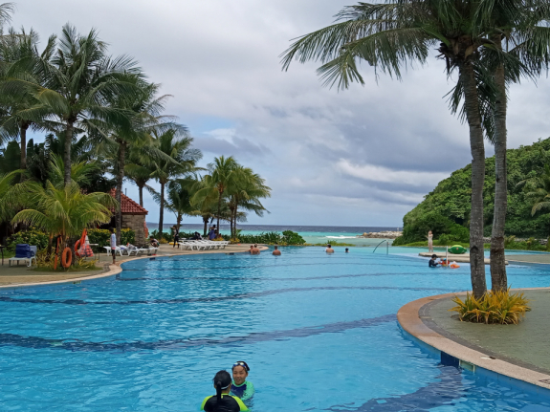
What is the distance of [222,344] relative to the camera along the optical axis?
30.0ft

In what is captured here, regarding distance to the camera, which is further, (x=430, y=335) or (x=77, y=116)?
(x=77, y=116)

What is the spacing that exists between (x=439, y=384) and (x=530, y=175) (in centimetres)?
5050

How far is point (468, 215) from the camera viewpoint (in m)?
53.4

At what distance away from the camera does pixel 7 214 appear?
18.2m

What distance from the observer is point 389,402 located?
6311 millimetres

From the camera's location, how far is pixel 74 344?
8.99m

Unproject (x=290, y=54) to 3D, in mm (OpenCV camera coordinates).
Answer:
(307, -3048, 10182)

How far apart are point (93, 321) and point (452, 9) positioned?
31.5ft

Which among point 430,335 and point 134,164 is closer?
point 430,335

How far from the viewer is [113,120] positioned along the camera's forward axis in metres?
23.0

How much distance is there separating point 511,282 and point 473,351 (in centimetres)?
1504

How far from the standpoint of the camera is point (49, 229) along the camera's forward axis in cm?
1846

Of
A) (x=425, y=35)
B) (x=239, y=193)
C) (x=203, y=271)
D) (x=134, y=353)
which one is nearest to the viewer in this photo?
(x=134, y=353)

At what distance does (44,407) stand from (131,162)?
1312 inches

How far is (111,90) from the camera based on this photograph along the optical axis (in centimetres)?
2322

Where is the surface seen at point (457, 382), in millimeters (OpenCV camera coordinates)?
(2502, 2425, 6860)

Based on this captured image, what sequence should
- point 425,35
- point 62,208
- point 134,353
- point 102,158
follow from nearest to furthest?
point 134,353
point 425,35
point 62,208
point 102,158

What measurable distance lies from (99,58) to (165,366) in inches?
766

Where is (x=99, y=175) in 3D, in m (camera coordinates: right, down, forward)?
(-11.42, -1.98, 32.98)

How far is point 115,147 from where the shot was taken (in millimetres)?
29797

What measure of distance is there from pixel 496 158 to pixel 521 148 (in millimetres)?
52723

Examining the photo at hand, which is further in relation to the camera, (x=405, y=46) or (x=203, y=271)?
(x=203, y=271)
